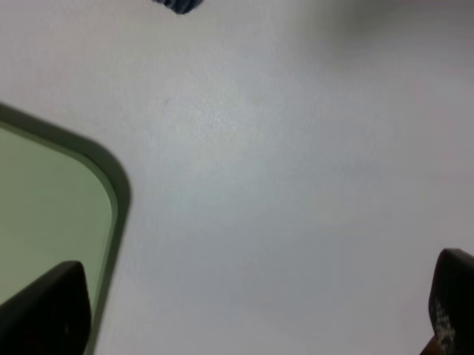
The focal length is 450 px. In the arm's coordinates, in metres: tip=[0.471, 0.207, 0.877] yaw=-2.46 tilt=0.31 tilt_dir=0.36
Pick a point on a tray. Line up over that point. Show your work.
Tray: at (44, 207)
Spot straight below the gripper: (318, 161)
Gap right in the picture: about -0.179 m
Gap up in the picture: about -0.041 m
Picture right, in the arm's axes = (cos(yaw), sin(yaw)) = (cos(-2.46), sin(-2.46)) = (-0.777, -0.630)
Picture up, in the arm's axes = (-sin(yaw), cos(yaw)) = (0.630, -0.777)
Move = gap right * picture right + gap up * picture up = -0.179 * (-0.777, -0.630) + (-0.041) * (0.630, -0.777) = (0.113, 0.145) m
Target = tip + move = (0.471, 0.207) + (0.113, 0.145) = (0.584, 0.352) m
Distance to move = sqrt(0.113^2 + 0.145^2) = 0.184 m
Lined up before the move (within 0.02 m)? 0.184 >= 0.02, so no
